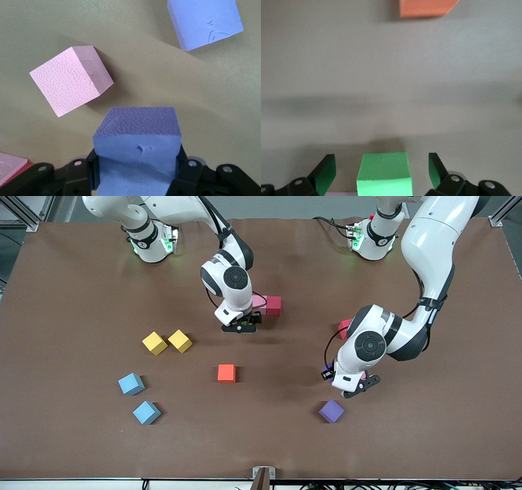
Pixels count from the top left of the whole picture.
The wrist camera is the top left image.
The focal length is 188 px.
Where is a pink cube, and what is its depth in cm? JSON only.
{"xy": [70, 80], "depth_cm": 20.6}
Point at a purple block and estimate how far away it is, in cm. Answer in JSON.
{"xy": [137, 148], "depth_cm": 12.3}
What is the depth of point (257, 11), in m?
0.238
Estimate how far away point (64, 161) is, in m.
0.300
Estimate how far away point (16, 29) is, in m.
0.263
